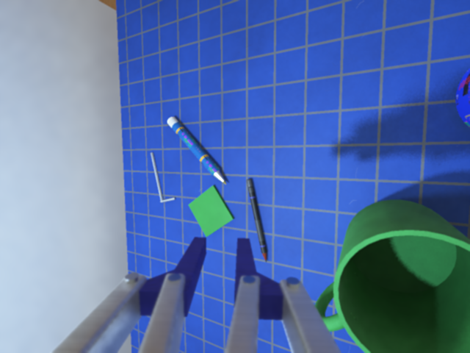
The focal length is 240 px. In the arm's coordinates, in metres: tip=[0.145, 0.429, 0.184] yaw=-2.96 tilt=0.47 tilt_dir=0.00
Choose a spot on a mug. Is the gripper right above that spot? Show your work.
Mug: pixel (402, 282)
Spot straight below the gripper: (299, 196)
Offset right in the picture: about 0.101 m
Offset up in the picture: about -0.072 m
Picture right, in the arm's axes = (cos(yaw), sin(yaw)) = (cos(-2.96), sin(-2.96)) = (-0.984, -0.181)
Picture up, in the arm's axes = (-sin(yaw), cos(yaw)) = (0.181, -0.984)
Move = offset right * picture right + offset up * picture up = 0.101 * (-0.984, -0.181) + (-0.072) * (0.181, -0.984) = (-0.112, 0.053) m
Goal = tip + move = (0.145, 0.429) + (-0.112, 0.053) = (0.033, 0.482) m
Length of the move = sqrt((-0.112)^2 + 0.053^2) = 0.124 m
Lined up (within 0.02 m)? 0.124 >= 0.02, so no
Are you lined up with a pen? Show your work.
Pen: pixel (256, 218)
Spot straight below the gripper: (299, 196)
Offset right in the picture: about -0.049 m
Offset up in the picture: about -0.030 m
Picture right, in the arm's axes = (cos(yaw), sin(yaw)) = (cos(-2.96), sin(-2.96)) = (-0.984, -0.181)
Picture up, in the arm's axes = (-sin(yaw), cos(yaw)) = (0.181, -0.984)
Move = offset right * picture right + offset up * picture up = -0.049 * (-0.984, -0.181) + (-0.030) * (0.181, -0.984) = (0.043, 0.038) m
Goal = tip + move = (0.145, 0.429) + (0.043, 0.038) = (0.188, 0.467) m
Length of the move = sqrt(0.043^2 + 0.038^2) = 0.057 m
Lined up (within 0.02 m)? 0.057 >= 0.02, so no
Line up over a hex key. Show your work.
Hex key: pixel (158, 182)
Spot straight below the gripper: (299, 196)
Offset right in the picture: about -0.215 m
Offset up in the picture: about 0.003 m
Picture right, in the arm's axes = (cos(yaw), sin(yaw)) = (cos(-2.96), sin(-2.96)) = (-0.984, -0.181)
Picture up, in the arm's axes = (-sin(yaw), cos(yaw)) = (0.181, -0.984)
Move = offset right * picture right + offset up * picture up = -0.215 * (-0.984, -0.181) + 0.003 * (0.181, -0.984) = (0.212, 0.036) m
Goal = tip + move = (0.145, 0.429) + (0.212, 0.036) = (0.357, 0.465) m
Length of the move = sqrt(0.212^2 + 0.036^2) = 0.215 m
Lined up before the move (within 0.02 m)? 0.215 >= 0.02, so no
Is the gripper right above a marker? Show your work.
Marker: pixel (196, 148)
Spot straight below the gripper: (299, 196)
Offset right in the picture: about -0.135 m
Offset up in the picture: about 0.053 m
Picture right, in the arm's axes = (cos(yaw), sin(yaw)) = (cos(-2.96), sin(-2.96)) = (-0.984, -0.181)
Picture up, in the arm's axes = (-sin(yaw), cos(yaw)) = (0.181, -0.984)
Move = offset right * picture right + offset up * picture up = -0.135 * (-0.984, -0.181) + 0.053 * (0.181, -0.984) = (0.142, -0.028) m
Goal = tip + move = (0.145, 0.429) + (0.142, -0.028) = (0.287, 0.401) m
Length of the move = sqrt(0.142^2 + (-0.028)^2) = 0.145 m
Lined up (within 0.02 m)? 0.145 >= 0.02, so no
